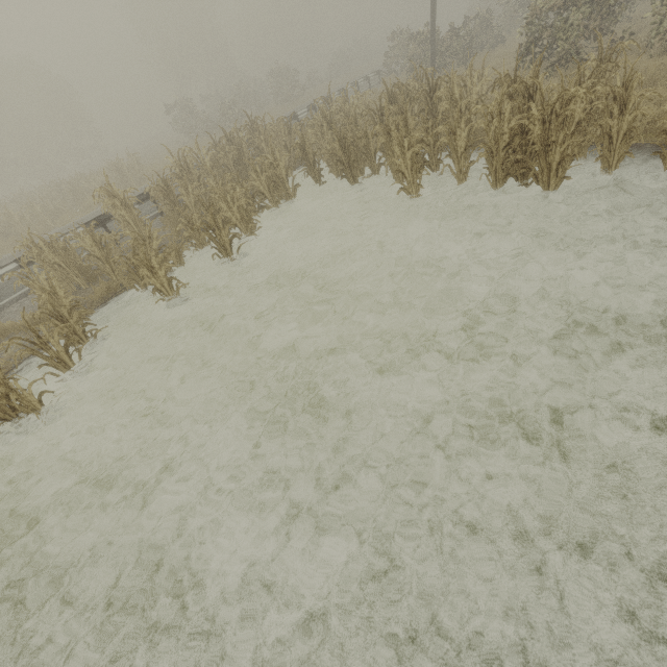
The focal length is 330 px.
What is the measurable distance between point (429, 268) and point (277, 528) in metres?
4.73

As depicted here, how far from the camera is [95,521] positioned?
13.6 ft

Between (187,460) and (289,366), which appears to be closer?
(187,460)

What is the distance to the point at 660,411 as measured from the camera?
322cm

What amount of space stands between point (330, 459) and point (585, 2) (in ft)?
50.1

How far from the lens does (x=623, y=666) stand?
7.16 ft

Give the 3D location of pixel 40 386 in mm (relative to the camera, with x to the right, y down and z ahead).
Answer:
(-5941, 1066, 6754)

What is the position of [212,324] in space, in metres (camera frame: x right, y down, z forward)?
(-2.55, -0.19, 6.99)

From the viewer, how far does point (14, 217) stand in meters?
16.5

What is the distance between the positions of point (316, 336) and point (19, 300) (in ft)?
30.1

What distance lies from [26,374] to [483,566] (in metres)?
8.55

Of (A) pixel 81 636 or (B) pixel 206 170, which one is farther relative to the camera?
(B) pixel 206 170

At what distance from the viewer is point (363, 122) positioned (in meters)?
11.6

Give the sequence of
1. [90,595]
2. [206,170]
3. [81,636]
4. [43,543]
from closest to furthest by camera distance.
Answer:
1. [81,636]
2. [90,595]
3. [43,543]
4. [206,170]

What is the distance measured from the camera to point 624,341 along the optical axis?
3.83m

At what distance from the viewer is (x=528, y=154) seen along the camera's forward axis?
6.27 metres

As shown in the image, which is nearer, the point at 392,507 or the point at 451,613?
the point at 451,613

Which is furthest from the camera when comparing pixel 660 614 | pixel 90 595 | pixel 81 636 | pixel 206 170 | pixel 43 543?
pixel 206 170

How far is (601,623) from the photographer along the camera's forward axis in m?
2.35

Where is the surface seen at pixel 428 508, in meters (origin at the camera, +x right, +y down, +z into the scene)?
(0.92, 1.68, 3.21)

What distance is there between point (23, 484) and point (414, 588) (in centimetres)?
578
